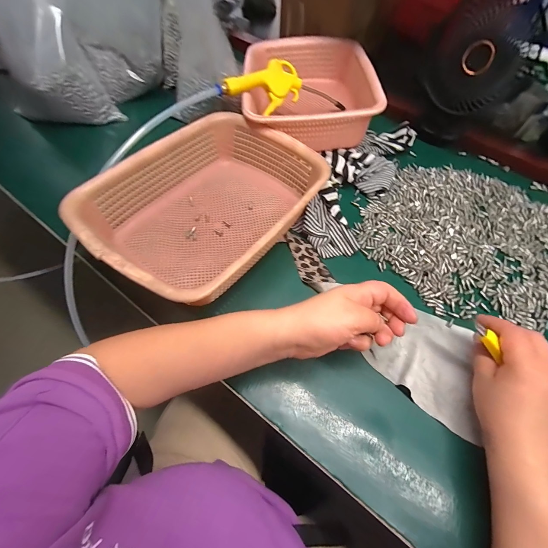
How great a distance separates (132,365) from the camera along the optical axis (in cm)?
25.7

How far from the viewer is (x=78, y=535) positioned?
0.166m

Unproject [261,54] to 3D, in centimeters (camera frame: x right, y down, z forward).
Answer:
(-2.3, -41.8, 55.0)

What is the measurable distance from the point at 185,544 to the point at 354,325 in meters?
0.200

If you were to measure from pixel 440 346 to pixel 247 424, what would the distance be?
342mm

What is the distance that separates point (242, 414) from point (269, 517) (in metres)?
0.233

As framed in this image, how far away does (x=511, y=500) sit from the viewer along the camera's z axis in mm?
223

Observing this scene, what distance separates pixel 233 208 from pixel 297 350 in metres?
0.262

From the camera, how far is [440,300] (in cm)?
36.5

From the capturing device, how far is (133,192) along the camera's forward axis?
38.6 cm

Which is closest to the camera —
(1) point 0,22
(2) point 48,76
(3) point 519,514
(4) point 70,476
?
(4) point 70,476

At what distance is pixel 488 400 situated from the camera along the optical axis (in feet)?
0.843

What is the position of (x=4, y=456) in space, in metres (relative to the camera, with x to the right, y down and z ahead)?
(-0.159, 0.108, 0.166)

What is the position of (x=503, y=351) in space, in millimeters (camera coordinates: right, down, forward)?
(221, 75, 259)

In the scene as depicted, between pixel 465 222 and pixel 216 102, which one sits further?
pixel 216 102

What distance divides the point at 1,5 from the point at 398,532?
0.734 meters

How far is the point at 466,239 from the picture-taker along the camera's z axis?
409mm

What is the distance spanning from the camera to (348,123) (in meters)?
0.427

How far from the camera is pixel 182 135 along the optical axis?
40.9 centimetres

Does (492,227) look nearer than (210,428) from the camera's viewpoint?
Yes

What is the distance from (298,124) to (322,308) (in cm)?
31.4

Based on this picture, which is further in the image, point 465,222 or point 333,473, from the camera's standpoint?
point 465,222

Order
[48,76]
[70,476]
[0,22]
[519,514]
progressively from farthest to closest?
[48,76] → [0,22] → [519,514] → [70,476]
